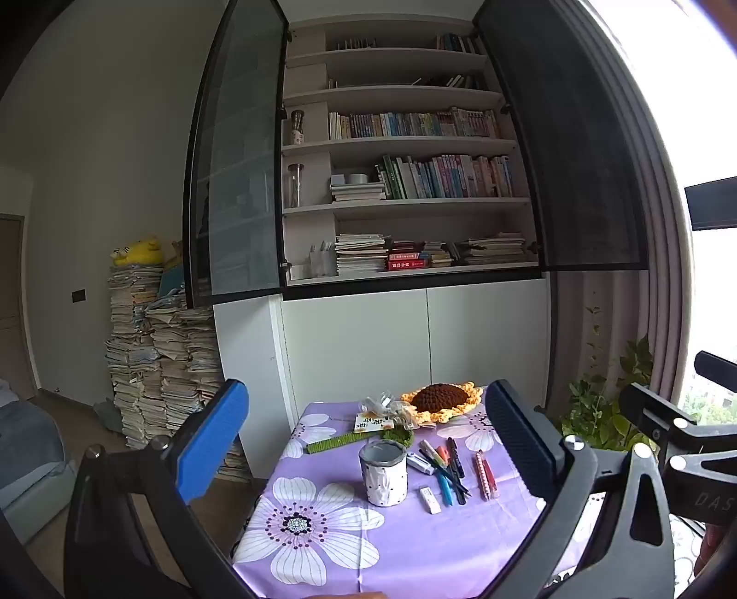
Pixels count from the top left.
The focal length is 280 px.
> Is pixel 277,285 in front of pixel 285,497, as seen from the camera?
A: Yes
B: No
B: No
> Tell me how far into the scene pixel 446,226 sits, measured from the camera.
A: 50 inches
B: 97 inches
A: 50 inches
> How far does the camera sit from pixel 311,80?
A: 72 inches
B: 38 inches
B: 38 inches
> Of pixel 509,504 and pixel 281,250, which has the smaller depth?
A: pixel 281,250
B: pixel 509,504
B: pixel 509,504
